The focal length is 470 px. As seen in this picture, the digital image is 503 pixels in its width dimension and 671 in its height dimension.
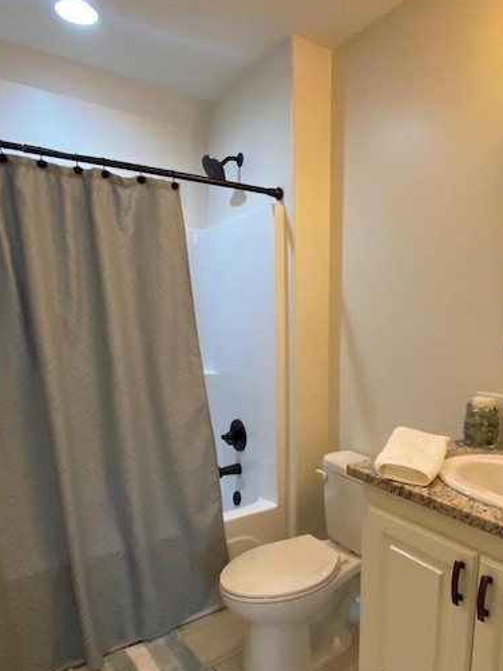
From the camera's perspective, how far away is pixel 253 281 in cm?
224

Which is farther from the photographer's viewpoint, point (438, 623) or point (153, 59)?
point (153, 59)

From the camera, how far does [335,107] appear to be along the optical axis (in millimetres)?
2117

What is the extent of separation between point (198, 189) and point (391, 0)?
1247mm

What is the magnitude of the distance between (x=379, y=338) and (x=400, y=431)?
699 millimetres

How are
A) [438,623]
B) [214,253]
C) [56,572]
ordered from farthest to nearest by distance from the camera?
[214,253]
[56,572]
[438,623]

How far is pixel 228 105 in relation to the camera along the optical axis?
99.6 inches

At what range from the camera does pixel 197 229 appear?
2722 mm

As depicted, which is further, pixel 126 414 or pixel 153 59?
pixel 153 59

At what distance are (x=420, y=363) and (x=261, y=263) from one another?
87cm

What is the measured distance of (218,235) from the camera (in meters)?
2.49

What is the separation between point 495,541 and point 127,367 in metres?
1.40

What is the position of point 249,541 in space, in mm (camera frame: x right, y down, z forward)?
(-6, 964, 2045)

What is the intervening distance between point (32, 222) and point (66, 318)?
314 mm

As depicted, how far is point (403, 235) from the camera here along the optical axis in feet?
5.84

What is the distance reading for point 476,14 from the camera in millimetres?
1551

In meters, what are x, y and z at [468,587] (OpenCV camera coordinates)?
(0.47, 0.54, 0.88)

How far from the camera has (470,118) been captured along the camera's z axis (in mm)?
1555

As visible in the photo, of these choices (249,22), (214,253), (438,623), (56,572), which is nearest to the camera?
(438,623)

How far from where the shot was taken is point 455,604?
90 cm

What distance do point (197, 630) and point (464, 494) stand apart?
1.43 metres

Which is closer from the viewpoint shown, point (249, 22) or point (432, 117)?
point (432, 117)

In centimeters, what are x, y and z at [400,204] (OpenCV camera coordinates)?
(57, -47, 180)
